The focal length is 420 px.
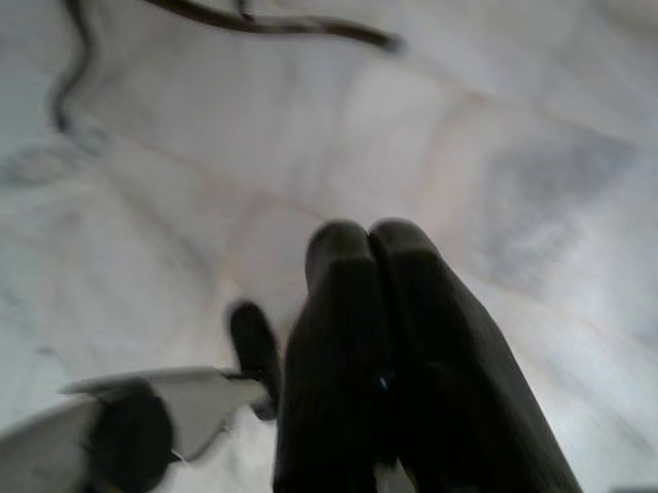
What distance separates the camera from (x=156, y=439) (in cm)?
33.2

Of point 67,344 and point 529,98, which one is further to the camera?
point 67,344

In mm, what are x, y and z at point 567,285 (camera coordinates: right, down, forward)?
(330, 59, 576)

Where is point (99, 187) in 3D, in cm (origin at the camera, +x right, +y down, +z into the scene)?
(-43.8, -10.5, 79.4)

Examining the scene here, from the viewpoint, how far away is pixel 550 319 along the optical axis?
1.902ft

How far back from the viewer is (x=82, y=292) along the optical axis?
77.9 cm

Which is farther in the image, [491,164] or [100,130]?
[100,130]

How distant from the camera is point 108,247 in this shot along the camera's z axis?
2.529ft

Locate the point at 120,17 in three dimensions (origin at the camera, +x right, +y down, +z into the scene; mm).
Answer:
(-413, -447, 825)

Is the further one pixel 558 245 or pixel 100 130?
pixel 100 130

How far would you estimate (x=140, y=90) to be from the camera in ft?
2.662

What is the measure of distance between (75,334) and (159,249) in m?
0.244

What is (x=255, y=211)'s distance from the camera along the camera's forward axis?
682mm

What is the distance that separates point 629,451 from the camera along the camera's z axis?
1.822ft

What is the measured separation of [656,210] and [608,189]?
0.208ft

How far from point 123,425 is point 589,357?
57.1 centimetres

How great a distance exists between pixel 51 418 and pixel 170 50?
72.8 centimetres

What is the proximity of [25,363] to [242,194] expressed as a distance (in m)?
0.552

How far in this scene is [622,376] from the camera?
1.830 feet

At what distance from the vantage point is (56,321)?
0.792 meters

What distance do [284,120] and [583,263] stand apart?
49.9 centimetres
